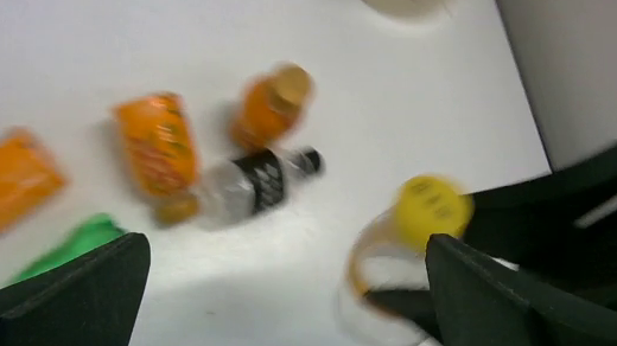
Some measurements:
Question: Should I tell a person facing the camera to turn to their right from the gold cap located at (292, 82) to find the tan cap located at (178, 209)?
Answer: Yes

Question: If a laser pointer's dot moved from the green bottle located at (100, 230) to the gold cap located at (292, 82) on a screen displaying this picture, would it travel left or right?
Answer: Right

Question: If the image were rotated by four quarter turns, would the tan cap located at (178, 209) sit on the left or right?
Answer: Left

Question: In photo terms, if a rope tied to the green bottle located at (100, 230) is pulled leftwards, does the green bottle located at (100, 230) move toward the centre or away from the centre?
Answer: Away from the centre

